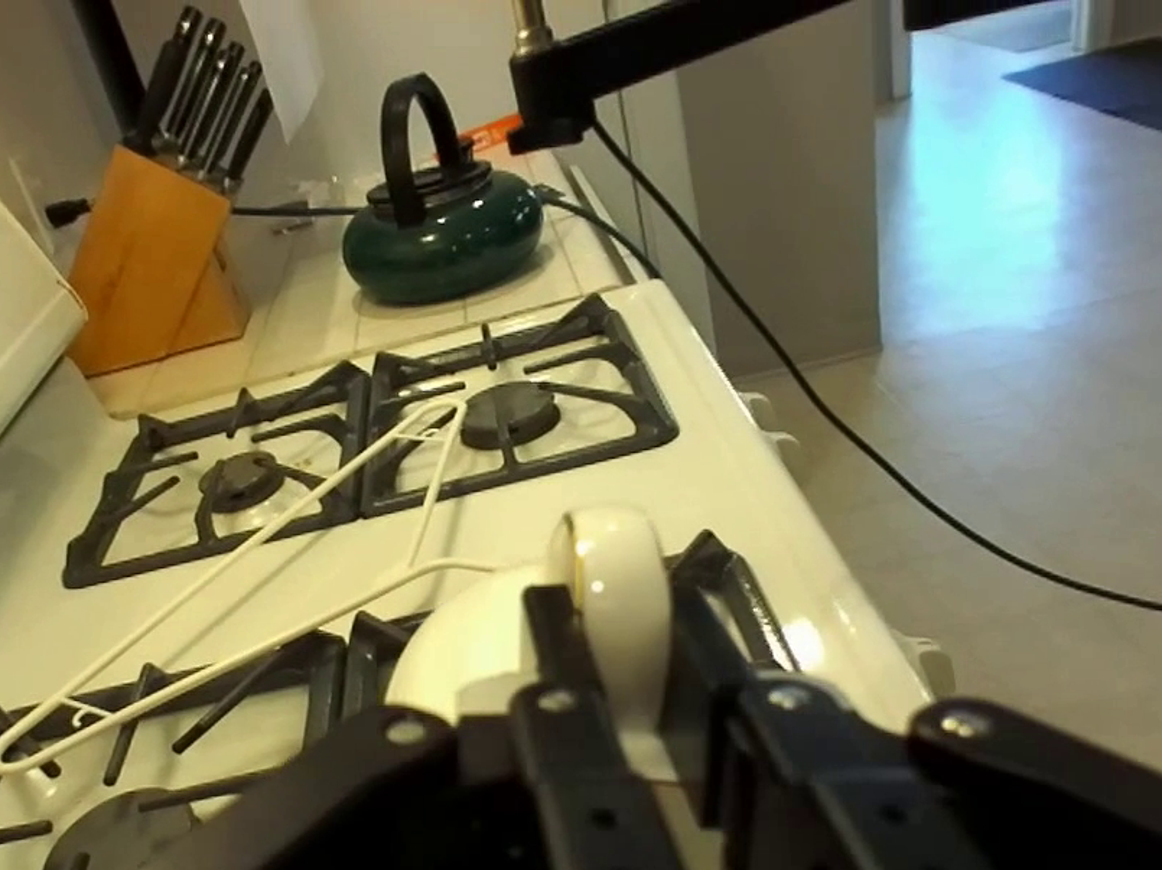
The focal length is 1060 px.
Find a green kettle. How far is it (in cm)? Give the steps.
Position in the image: (445, 238)
Edges: (382, 183), (541, 229)
Apparent size = sqrt((541 - 382)^2 + (229 - 183)^2) = 166 px
Physical size ≈ 18.8 cm
Depth = focal length * physical size / apparent size = 1060 * 18.8 / 166 = 120.0 cm
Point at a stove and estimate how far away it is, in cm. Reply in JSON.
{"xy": [712, 475], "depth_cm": 70.7}
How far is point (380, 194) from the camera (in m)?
1.251
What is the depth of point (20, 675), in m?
0.737
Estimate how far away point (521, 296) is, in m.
1.178
